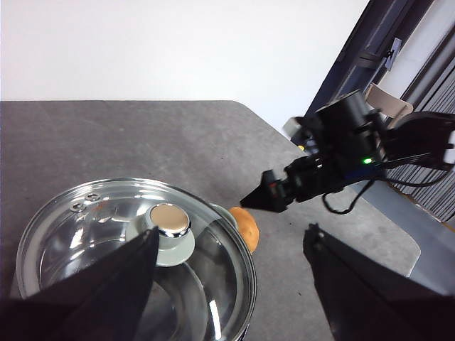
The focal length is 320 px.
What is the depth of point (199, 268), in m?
0.444
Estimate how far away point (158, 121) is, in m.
0.862
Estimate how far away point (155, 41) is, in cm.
81.0
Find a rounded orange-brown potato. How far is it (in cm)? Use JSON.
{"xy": [249, 230], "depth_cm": 52.8}
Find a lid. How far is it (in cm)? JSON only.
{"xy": [201, 298], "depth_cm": 42.8}
